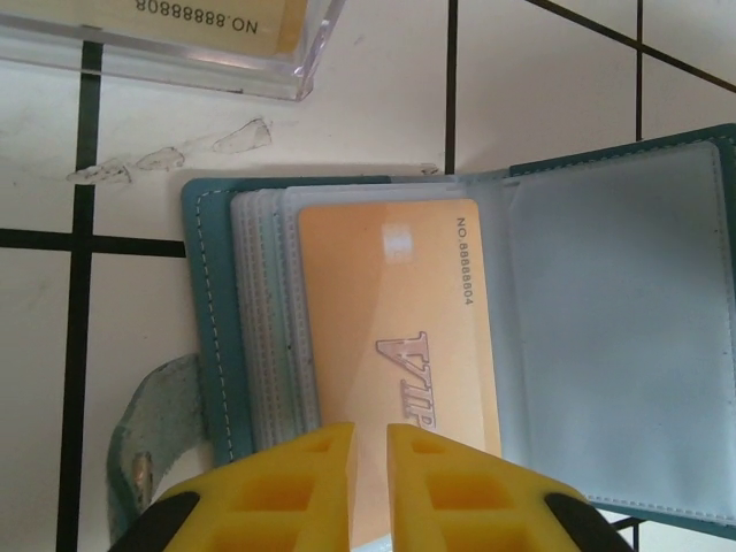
Length of the straight line joining the slate-blue card holder at pixel (644, 346) and the spot at (146, 360)?
Answer: about 0.125 m
What's the depth of the white tiled desk at pixel (35, 346) in this frame?
Answer: about 0.095 m
Given the slate-blue card holder at pixel (644, 346) and the spot at (645, 76), return the one closer to the camera.
Answer: the slate-blue card holder at pixel (644, 346)
Distance of the white tiled desk at pixel (35, 346) relative to the gold card at pixel (397, 335)?
Answer: about 0.083 m
Along the viewing direction, how far away is the gold card at pixel (397, 335)?
Answer: about 0.122 m
Please estimate how far the spot at (645, 76) lies from the spot at (234, 381).
Answer: about 0.208 m
distance from camera to the spot at (654, 242)?
Answer: about 0.116 m
